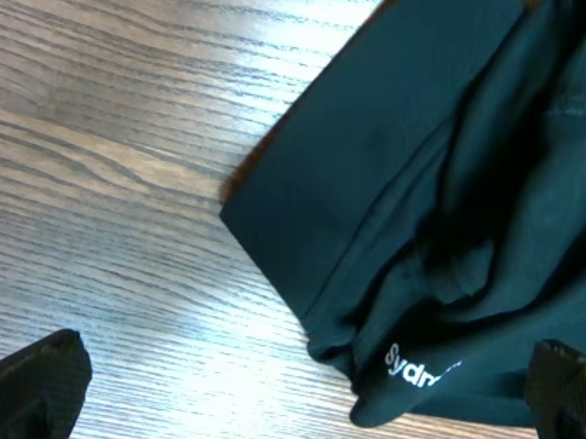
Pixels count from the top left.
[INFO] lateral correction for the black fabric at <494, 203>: right 3.0 inches
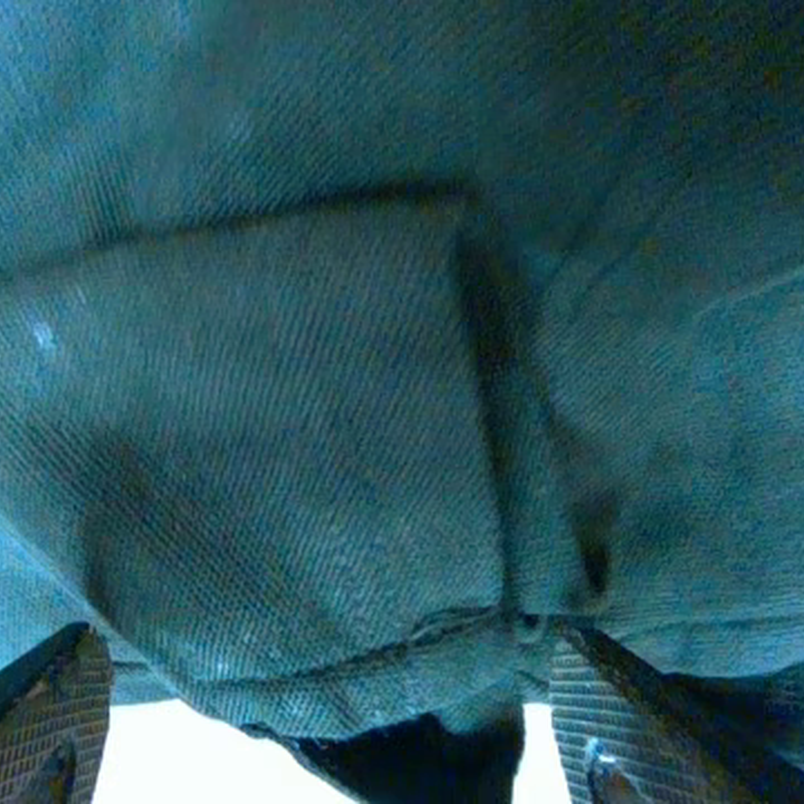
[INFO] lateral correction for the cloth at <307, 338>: left 0.1 inches
